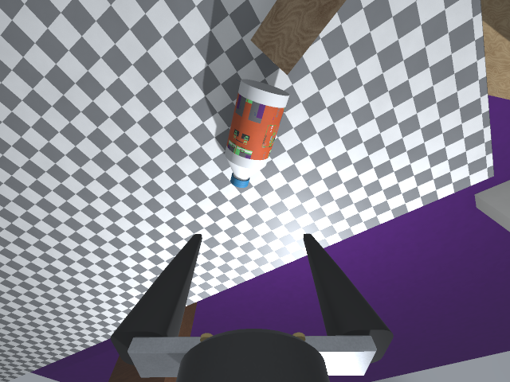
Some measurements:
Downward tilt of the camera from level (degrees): 57
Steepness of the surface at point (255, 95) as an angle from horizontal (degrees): 22
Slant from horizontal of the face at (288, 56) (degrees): 64
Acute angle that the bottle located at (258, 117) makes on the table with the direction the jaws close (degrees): 75
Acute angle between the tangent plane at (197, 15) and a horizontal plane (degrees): 0
